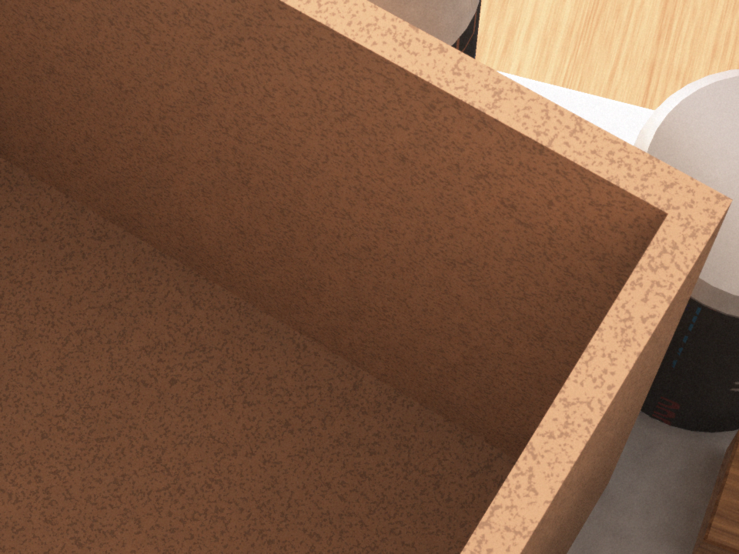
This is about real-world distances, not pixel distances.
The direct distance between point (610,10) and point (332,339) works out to 92.0 centimetres.
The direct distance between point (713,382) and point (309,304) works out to 12.2 centimetres.
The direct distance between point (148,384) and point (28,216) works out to 7.0 centimetres.
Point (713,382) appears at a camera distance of 55.3 centimetres.
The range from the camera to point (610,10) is 146.8 centimetres.
